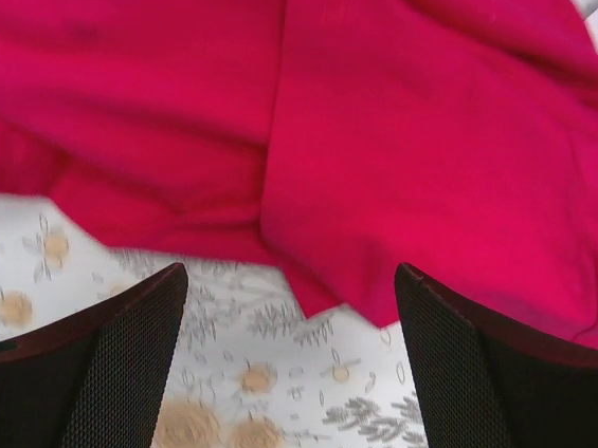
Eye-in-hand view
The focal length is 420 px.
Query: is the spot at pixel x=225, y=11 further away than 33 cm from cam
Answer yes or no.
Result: no
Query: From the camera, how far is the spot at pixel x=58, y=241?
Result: 22.0 cm
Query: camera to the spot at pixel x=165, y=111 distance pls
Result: 18.3 cm
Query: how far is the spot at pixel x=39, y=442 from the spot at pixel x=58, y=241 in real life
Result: 17.9 cm
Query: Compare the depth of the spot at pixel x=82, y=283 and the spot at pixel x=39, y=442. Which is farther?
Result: the spot at pixel x=82, y=283
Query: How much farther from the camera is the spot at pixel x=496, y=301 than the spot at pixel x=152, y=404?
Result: 8.7 cm
